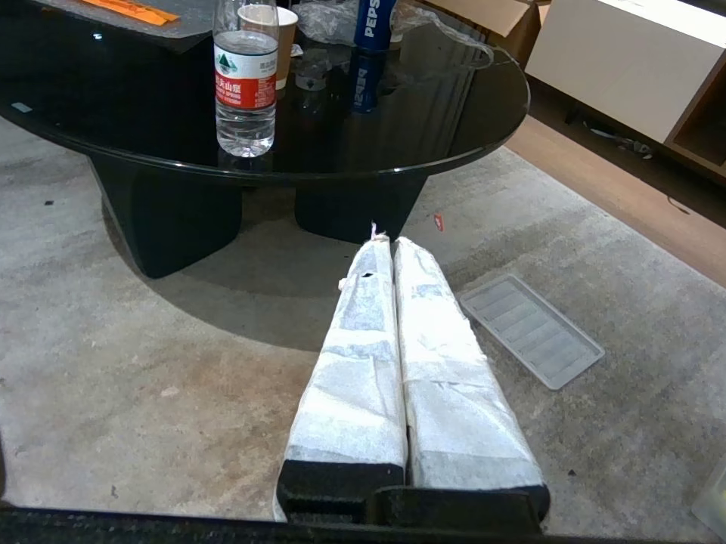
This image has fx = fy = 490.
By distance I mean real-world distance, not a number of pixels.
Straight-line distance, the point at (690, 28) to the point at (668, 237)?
65.9 centimetres
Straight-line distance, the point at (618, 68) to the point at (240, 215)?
138.1 centimetres
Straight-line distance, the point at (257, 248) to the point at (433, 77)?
51.2 centimetres
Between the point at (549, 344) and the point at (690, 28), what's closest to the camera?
the point at (549, 344)
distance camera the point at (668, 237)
142.7 centimetres
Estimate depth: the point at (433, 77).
82.8 centimetres
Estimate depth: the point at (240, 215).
105.0 centimetres
